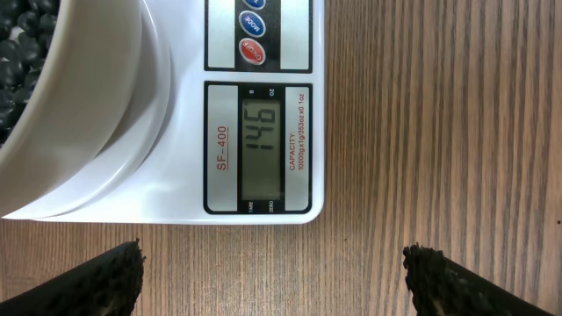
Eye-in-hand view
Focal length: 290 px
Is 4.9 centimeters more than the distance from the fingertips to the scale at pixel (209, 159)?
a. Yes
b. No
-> b
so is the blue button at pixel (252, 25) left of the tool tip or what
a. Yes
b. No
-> a
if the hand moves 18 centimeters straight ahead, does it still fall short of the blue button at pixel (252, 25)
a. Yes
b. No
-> b
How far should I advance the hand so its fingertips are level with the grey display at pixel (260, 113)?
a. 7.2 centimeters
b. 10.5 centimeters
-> a
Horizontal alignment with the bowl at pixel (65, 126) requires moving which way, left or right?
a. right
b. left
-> b
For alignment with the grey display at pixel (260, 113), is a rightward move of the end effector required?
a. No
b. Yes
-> a
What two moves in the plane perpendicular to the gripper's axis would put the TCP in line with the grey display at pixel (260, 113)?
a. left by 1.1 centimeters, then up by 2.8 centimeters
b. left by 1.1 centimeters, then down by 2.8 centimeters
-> a
